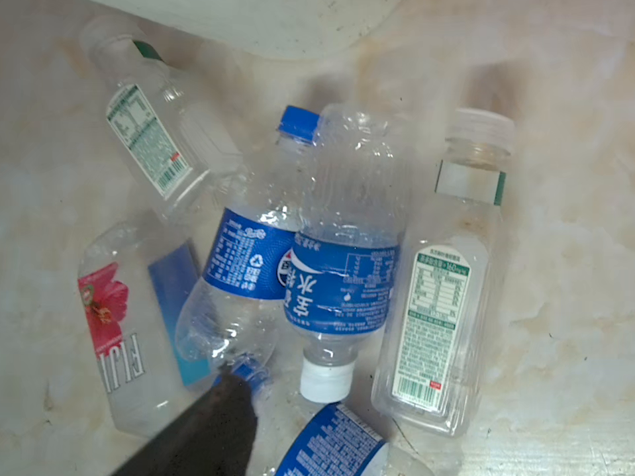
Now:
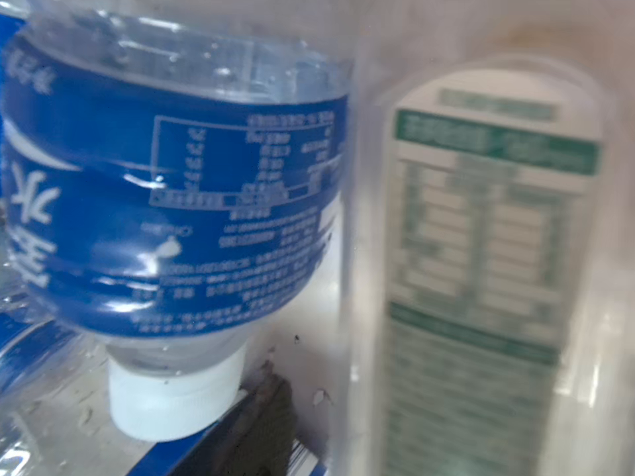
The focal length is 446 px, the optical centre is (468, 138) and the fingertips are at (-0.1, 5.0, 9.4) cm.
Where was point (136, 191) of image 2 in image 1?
[339, 277]
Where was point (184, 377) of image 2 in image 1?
[335, 367]
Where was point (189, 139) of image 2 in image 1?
[356, 260]
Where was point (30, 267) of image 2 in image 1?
[302, 309]
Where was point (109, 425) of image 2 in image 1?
[299, 399]
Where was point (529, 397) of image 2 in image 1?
[446, 339]
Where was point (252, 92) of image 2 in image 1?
[372, 244]
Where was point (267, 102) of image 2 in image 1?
[376, 247]
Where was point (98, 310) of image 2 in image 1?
[324, 323]
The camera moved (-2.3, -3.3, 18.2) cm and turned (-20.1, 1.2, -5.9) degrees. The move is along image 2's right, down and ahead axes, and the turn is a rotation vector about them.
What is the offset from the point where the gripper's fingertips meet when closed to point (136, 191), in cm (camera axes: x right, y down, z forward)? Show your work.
Match in image 1: (339, 277)
Lens distortion: small
Corrected for the turn = (339, 277) rotated by (20.1, -1.2, 5.9) degrees = (329, 103)
Shift in x = 329 - 136 = 193 px
Pixels from centre = 329 - 468 = -139 px
Depth = (focal length * move right - pixels from centre * move ahead) / shift = (446 * (-2.3) - (-139) * 18.2) / 193 = (-1025.8 - (-2529.8)) / 193 = 1504 / 193 = 7.8 cm
Right of the camera = (x - centre x) * depth / focal length = (136 - 468) * 7.8 / 446 = -5.8 cm
Down from the camera = (y - centre y) * depth / focal length = (191 - 138) * 7.8 / 446 = 0.9 cm
From the fingertips = (right, down, depth) - fingertips = (-5.8, 0.9, 7.8) - (-0.1, 5.0, 9.4) = (-5.7, -4.1, -1.6) cm
Would the fingertips close on that exact spot? no
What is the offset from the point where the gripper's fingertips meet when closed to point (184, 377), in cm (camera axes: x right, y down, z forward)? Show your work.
Match in image 1: (335, 367)
Lens distortion: small, but non-square pixels can throw off triangulation
Depth by eye: about 10.7 cm
Right of the camera: about -6.8 cm
Down from the camera: about 5.4 cm
From the fingertips = (right, down, depth) - fingertips = (-6.8, 5.4, 10.7) - (-0.1, 5.0, 9.4) = (-6.7, 0.4, 1.3) cm
Would the fingertips close on that exact spot? no
